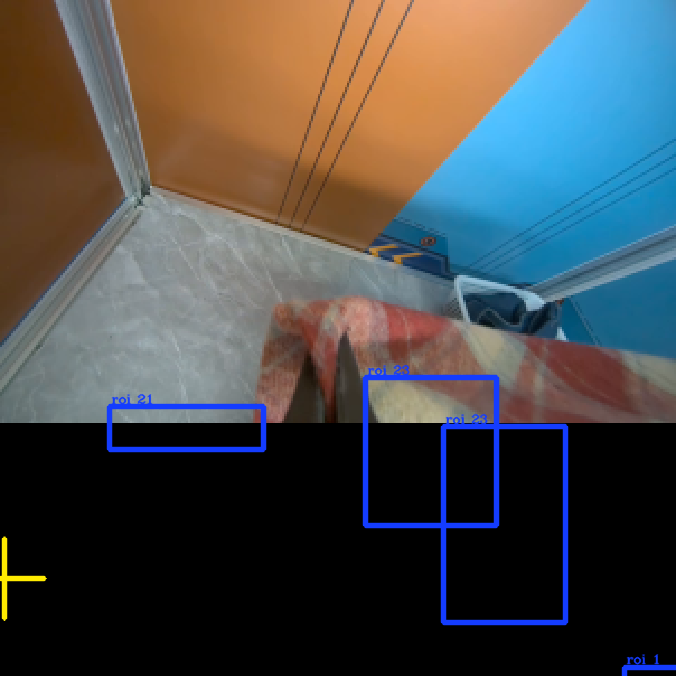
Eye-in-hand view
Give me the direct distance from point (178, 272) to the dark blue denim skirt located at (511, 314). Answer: It's about 0.805 meters.
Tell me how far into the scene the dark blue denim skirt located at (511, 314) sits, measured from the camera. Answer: Looks like 0.613 meters.
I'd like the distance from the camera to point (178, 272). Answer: That's 0.486 meters.
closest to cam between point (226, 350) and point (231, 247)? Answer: It's point (226, 350).
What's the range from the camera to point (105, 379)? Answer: 0.364 meters, roughly.
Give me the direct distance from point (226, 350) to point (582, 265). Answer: It's about 0.954 meters.
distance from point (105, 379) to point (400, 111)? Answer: It comes to 0.622 meters.
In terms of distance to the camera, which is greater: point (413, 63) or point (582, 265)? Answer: Looks like point (582, 265).
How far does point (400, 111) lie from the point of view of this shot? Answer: 0.415 meters or so.
